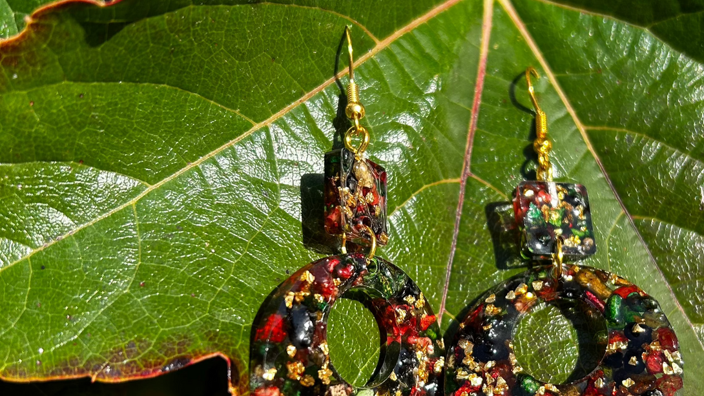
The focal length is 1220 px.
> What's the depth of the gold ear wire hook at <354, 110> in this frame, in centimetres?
~21.2 cm.
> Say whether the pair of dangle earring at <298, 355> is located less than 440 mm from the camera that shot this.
Yes.
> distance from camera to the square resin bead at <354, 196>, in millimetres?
~208 mm.
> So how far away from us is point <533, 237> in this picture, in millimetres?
~222 mm.
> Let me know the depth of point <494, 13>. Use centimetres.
~23.5 cm.
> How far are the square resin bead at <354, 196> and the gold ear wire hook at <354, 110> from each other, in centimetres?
~1.6 cm.
